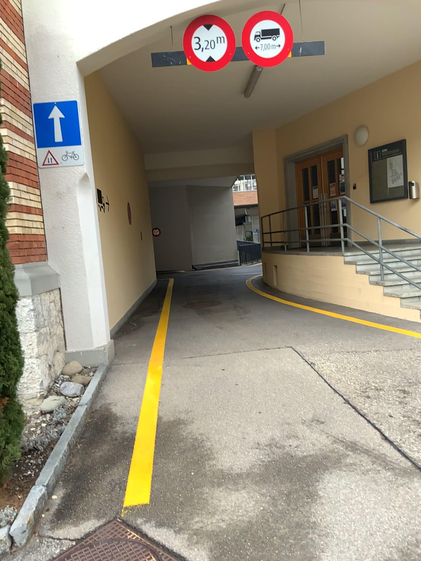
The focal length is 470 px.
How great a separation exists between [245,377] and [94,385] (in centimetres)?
150

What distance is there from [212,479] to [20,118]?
360cm

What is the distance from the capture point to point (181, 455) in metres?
3.26

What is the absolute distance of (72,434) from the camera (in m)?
3.63

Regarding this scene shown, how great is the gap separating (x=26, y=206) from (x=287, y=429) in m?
3.21

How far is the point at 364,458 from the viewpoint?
2.99 metres

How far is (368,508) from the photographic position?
8.20 ft

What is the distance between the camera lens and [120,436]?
3.63 metres

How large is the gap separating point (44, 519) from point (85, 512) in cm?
23

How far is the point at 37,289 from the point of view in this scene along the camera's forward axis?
15.7 ft

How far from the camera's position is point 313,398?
4.01 meters

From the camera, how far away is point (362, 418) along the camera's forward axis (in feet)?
11.6

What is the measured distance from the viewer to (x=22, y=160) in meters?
4.52

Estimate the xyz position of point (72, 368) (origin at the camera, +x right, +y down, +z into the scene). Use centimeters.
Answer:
(-146, 100, 496)

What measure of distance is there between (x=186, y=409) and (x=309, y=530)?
1787mm

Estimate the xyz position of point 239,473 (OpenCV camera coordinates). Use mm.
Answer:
(187, 1266, 2967)

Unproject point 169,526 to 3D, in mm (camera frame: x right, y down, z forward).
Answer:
(-219, 1356, 2514)
